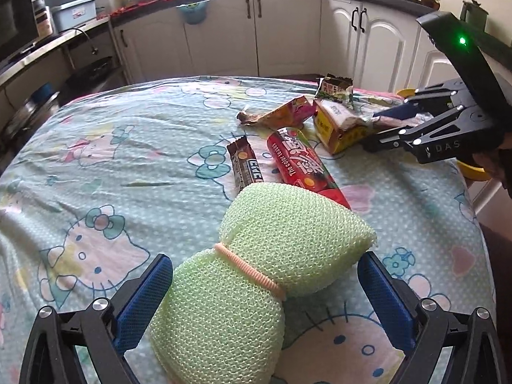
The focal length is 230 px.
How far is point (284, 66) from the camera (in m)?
1.320
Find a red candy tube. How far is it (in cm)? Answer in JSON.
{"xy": [300, 166], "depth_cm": 15.9}
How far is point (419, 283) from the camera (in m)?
0.123
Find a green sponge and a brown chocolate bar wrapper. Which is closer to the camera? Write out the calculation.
Green sponge: pixel (216, 328), depth: about 8.4 cm
Brown chocolate bar wrapper: pixel (245, 164), depth: about 18.6 cm
Depths: 8.4 < 18.6
Closer to the camera: green sponge
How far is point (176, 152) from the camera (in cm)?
21.1
